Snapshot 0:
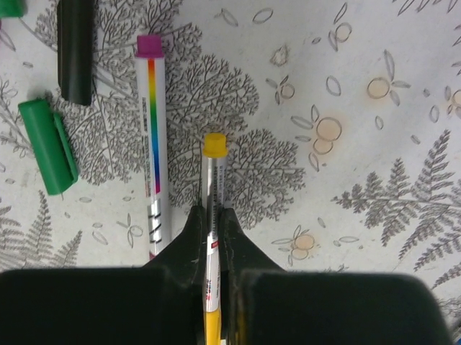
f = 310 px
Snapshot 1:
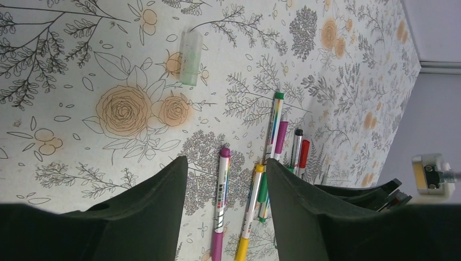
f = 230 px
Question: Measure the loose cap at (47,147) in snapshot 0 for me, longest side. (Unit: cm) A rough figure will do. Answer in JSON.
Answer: {"result_cm": 4}

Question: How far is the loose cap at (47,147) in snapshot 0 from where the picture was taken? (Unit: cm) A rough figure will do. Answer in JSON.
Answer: {"result_cm": 13}

